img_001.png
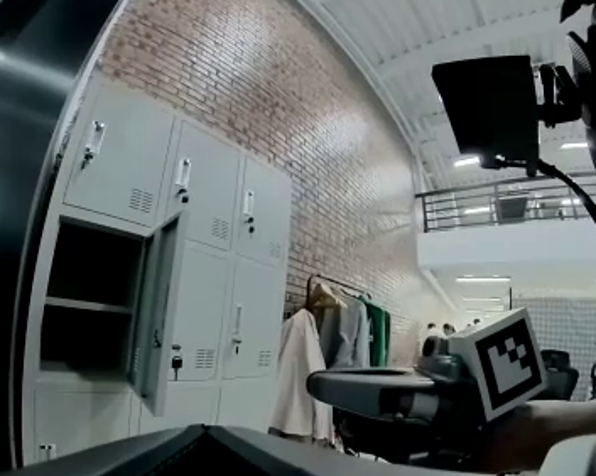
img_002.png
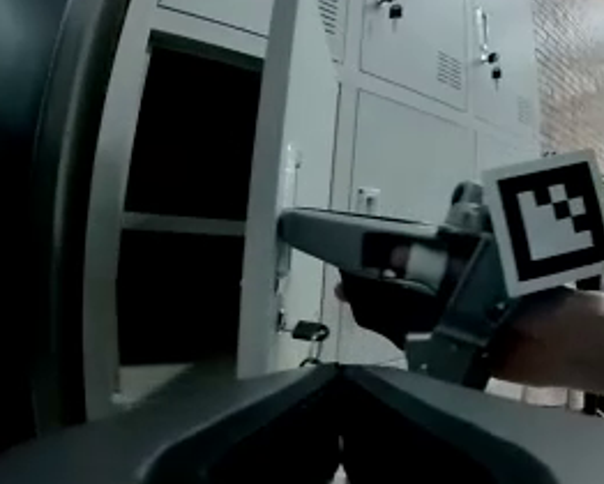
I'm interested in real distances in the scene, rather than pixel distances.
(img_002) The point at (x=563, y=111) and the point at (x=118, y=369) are 231.2cm apart.
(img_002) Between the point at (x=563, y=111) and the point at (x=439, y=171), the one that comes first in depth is the point at (x=439, y=171).
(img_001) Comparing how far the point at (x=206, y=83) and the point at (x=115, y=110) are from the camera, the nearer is the point at (x=115, y=110).
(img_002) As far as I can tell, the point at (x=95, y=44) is 31.3cm from the camera.
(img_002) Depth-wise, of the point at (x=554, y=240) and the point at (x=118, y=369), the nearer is the point at (x=554, y=240).
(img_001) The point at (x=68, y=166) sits 49.2cm from the camera.
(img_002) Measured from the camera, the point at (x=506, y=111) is 65.1cm away.
